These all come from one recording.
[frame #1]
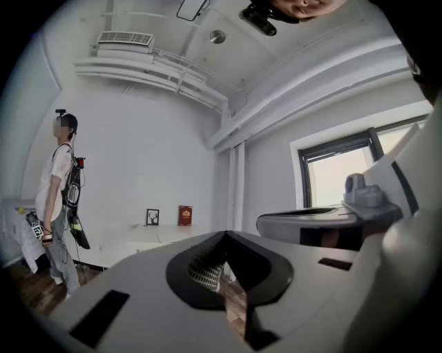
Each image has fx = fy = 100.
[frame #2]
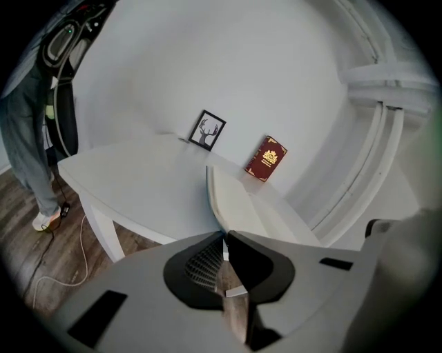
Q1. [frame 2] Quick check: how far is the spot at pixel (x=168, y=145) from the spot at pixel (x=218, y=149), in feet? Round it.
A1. about 1 ft

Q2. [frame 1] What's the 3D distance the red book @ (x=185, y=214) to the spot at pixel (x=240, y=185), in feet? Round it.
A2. about 3 ft

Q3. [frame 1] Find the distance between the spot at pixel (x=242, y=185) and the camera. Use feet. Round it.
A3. about 4 ft

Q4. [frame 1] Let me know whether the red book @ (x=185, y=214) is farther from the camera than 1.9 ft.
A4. yes

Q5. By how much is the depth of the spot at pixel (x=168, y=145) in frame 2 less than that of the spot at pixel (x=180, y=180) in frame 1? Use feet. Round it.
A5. 3 ft

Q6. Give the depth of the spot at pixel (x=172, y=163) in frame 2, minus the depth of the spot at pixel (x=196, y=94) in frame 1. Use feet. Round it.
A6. -4 ft

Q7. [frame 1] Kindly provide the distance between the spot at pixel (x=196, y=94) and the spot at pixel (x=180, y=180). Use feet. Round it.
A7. about 5 ft

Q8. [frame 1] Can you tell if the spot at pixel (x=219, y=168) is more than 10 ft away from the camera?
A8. no

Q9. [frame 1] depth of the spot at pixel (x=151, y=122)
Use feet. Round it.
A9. about 4 ft

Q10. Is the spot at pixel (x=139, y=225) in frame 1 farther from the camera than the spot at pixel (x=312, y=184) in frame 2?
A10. yes

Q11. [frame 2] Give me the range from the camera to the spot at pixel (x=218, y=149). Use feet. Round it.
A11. about 2 ft

